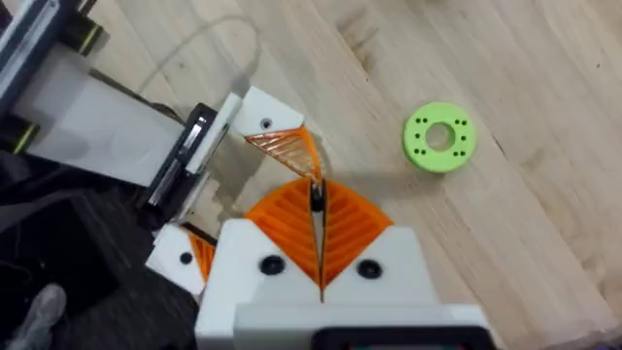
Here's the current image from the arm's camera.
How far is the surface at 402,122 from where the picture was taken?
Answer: roughly 46.8 cm
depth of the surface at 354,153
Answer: roughly 47.1 cm
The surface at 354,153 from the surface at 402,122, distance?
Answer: roughly 7.6 cm
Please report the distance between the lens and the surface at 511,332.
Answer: roughly 46.2 cm
